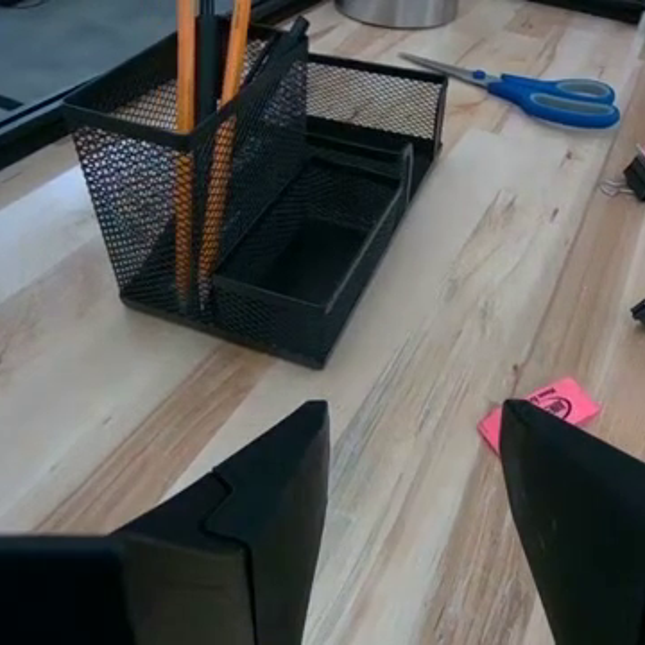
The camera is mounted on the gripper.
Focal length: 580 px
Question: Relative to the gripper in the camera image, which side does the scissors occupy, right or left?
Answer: right

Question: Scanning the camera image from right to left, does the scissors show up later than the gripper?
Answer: no

